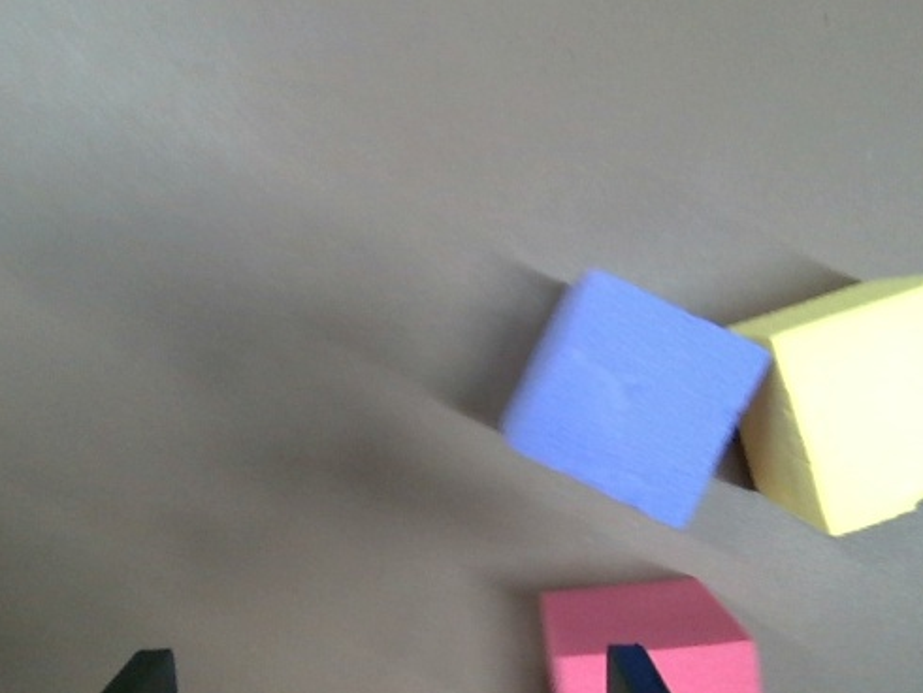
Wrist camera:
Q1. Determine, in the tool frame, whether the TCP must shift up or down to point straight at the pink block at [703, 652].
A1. down

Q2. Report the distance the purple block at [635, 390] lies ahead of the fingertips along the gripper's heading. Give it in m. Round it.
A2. 0.06

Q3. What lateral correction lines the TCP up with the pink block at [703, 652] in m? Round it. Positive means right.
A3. 0.09

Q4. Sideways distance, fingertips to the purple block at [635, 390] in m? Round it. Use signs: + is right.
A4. 0.07

